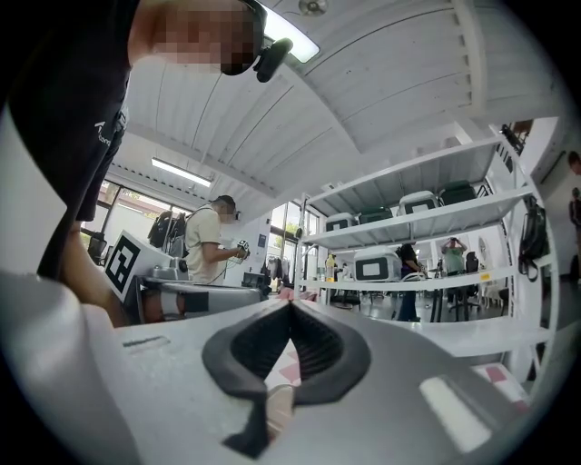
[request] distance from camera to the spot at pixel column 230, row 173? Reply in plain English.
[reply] 2.66 m or so.
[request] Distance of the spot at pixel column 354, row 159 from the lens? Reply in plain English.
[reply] 2.06 m or so.
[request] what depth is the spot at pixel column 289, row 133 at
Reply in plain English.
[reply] Maybe 1.89 m.
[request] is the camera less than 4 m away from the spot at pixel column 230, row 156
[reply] yes
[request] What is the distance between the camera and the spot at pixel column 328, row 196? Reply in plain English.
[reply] Roughly 1.49 m.
